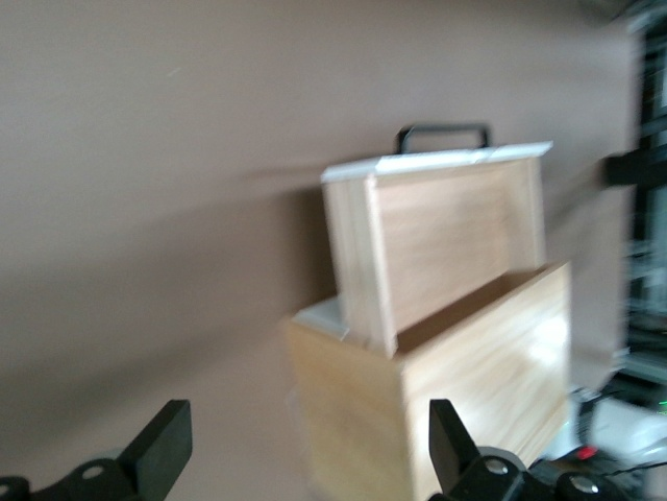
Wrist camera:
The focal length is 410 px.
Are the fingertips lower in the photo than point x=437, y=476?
no
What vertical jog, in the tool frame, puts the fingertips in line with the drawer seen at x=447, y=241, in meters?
0.046 m up
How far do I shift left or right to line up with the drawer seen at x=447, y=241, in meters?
0.164 m to the right
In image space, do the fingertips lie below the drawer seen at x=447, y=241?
yes
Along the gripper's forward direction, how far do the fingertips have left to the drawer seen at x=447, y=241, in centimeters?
40.6 cm
